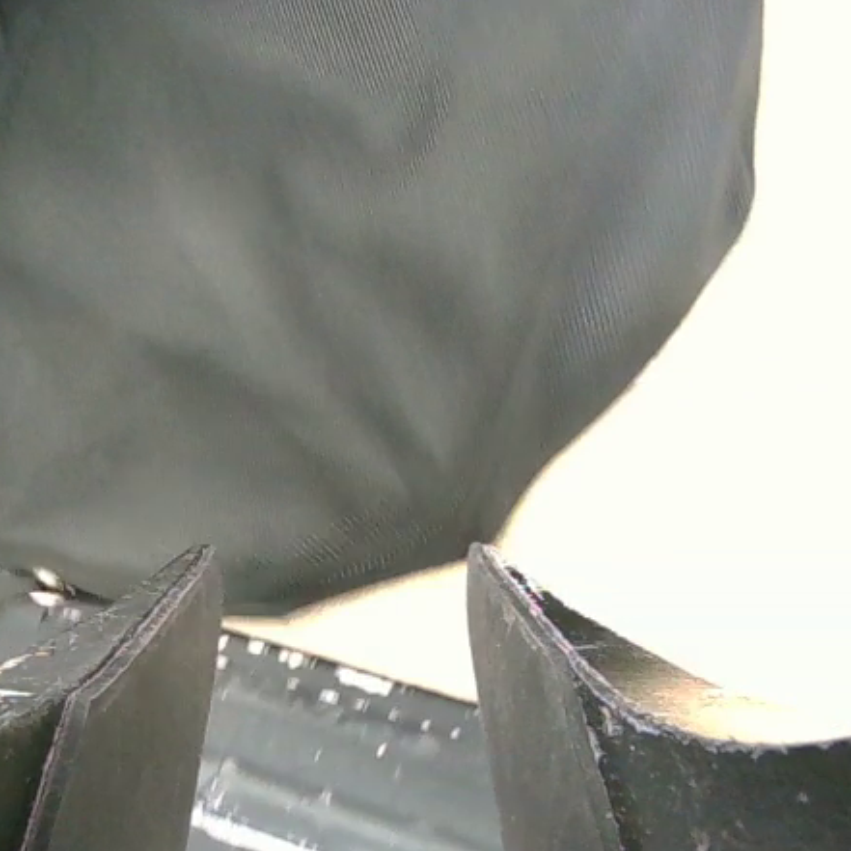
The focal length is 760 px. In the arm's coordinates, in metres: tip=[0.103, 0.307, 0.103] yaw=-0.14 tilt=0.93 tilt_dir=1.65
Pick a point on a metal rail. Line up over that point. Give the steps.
Metal rail: pixel (296, 770)
Going straight down, the gripper lands at: (423, 539)
Gap right in the image ≈ -0.043 m
Gap up in the image ≈ -0.077 m
Image right, in the arm's axes = (cos(yaw), sin(yaw)) = (cos(-0.14), sin(-0.14)) = (0.990, -0.140)
Image up, in the arm's axes = (-sin(yaw), cos(yaw)) = (0.140, 0.990)
Move = gap right × image right + gap up × image up = -0.043 × (0.990, -0.140) + (-0.077) × (0.140, 0.990) = (-0.053, -0.070) m
Goal = tip + move = (0.103, 0.307) + (-0.053, -0.070) = (0.050, 0.237) m
Distance to move = √((-0.053)² + (-0.070)²) = 0.088 m
Lined up before the move (within 0.02 m)? 0.088 ≥ 0.02, so no
